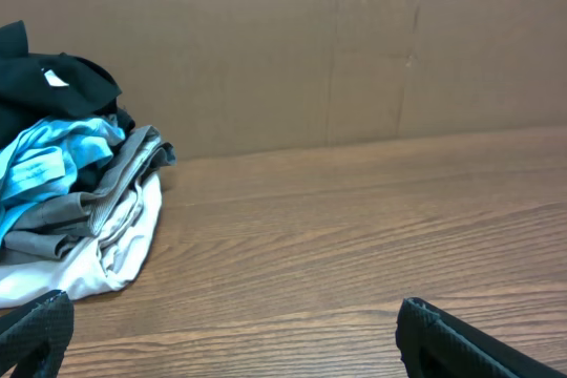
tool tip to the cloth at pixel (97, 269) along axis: 0.188m
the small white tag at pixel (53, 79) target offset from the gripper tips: 0.184m left, 0.022m up, 0.280m forward
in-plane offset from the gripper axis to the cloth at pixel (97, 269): 0.135m left, 0.140m down
